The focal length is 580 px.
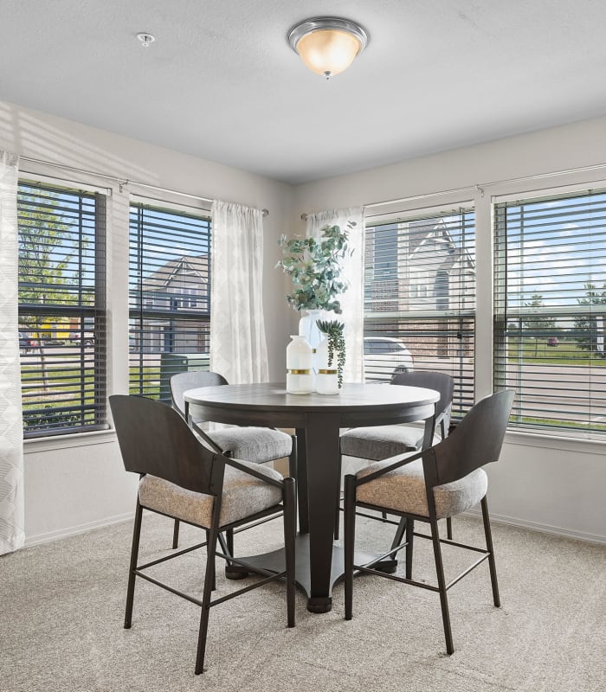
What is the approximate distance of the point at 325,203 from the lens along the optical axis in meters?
4.68

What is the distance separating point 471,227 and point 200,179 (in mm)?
1956

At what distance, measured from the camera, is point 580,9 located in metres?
2.26

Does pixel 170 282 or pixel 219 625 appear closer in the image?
pixel 219 625

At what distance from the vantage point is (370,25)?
2.38 metres

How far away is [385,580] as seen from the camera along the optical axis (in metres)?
2.75

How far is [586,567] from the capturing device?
2938 millimetres

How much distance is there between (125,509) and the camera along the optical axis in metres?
3.76

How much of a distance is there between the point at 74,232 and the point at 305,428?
6.99 ft

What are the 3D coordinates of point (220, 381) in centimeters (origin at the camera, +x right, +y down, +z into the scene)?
(-52, 23, 362)

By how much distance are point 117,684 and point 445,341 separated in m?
2.92

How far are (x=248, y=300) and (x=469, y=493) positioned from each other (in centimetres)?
254

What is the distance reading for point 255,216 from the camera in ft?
14.8

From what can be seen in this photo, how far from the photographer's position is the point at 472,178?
12.6 feet

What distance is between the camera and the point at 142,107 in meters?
3.26

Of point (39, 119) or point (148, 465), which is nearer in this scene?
point (148, 465)

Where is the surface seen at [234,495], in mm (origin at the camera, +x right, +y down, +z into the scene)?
(-253, 550, 2127)

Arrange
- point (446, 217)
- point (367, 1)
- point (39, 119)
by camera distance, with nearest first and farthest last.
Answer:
1. point (367, 1)
2. point (39, 119)
3. point (446, 217)

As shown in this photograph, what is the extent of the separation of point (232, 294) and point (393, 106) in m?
1.77

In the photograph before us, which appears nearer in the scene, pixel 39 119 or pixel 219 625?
pixel 219 625

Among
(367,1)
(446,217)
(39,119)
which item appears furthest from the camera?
(446,217)

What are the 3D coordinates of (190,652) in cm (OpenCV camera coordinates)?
(-41, 112, 210)

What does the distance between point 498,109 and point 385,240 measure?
133cm
